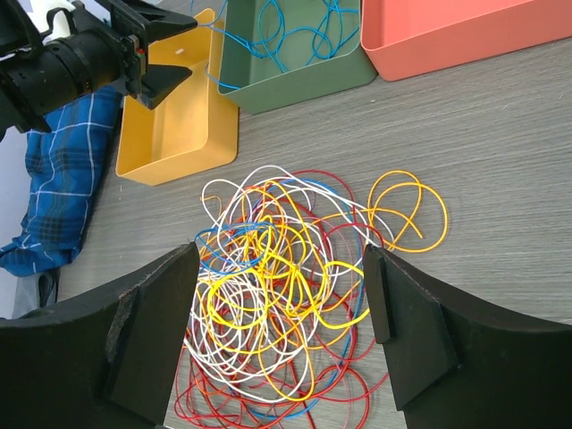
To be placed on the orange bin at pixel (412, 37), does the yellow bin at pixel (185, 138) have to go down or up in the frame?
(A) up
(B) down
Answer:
(A) up
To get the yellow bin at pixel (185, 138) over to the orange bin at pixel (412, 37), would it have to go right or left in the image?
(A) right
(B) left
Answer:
(A) right
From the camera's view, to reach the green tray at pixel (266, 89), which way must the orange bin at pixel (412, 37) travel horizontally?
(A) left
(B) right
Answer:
(A) left
